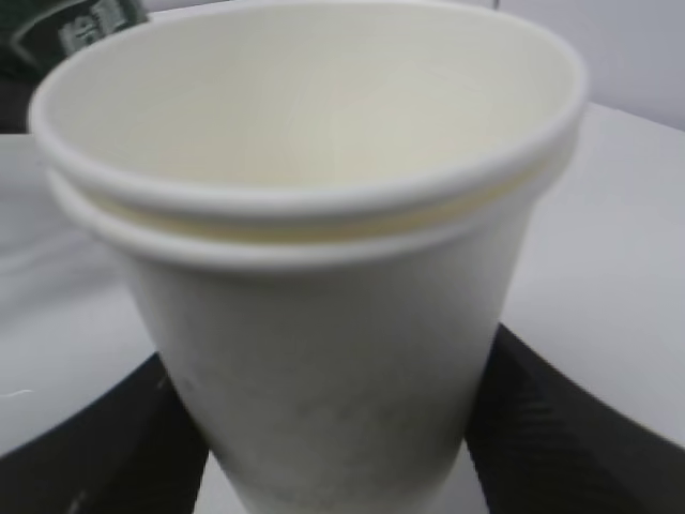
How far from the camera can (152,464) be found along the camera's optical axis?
79mm

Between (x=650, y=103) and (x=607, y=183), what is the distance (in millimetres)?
109

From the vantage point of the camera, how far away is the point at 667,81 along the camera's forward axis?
1.144 ft

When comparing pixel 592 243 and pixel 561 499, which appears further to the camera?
pixel 592 243

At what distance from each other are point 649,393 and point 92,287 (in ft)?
0.725

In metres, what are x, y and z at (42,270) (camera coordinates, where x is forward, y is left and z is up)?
(0.243, 0.139, -0.015)

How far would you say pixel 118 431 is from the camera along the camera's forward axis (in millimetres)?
74

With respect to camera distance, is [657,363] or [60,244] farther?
[60,244]

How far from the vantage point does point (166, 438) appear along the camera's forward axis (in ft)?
0.279

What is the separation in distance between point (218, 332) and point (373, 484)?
1.82 inches

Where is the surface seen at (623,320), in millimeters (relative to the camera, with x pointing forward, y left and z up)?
(206, -109, -32)

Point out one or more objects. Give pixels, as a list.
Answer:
- cup [321, 267]

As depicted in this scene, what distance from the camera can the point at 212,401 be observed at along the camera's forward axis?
0.080 meters

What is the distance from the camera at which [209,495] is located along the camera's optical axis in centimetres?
15.3

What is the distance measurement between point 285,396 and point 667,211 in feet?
0.875

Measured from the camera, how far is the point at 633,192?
28.9cm

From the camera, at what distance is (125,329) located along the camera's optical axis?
0.209 meters
